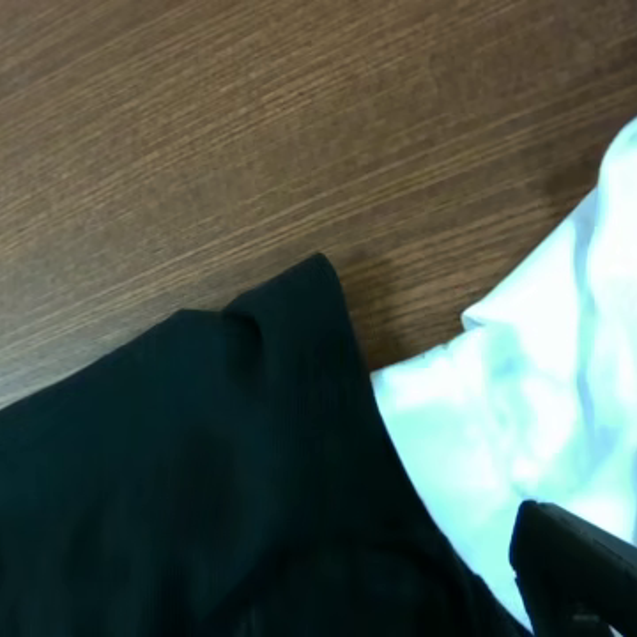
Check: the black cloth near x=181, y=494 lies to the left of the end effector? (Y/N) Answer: Y.
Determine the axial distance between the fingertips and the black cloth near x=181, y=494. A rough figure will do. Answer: 3 inches.
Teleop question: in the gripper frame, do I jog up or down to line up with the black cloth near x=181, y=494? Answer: Down.
